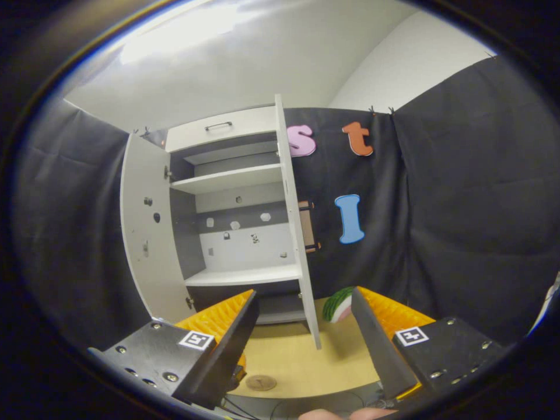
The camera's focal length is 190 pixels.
How far off is pixel 223,305 from whoever took this picture? Measure in cm.
11.7 centimetres
Find the depth of pixel 346,350. Measure in cm.
50.7 centimetres
Give me the depth of pixel 177,283. Measure in cm.
57.7 centimetres
Find the distance between pixel 177,283 and pixel 223,305. Measure in cm.
61.8 centimetres
I want to know how far pixel 346,350 is from pixel 171,320. Measure in cm.
66.1 centimetres
Estimate the camera's range to pixel 387,187. Measure in cm.
100.2 centimetres
Would you say pixel 171,320 lies more than 30 centimetres from where the camera is? Return a boolean.
true
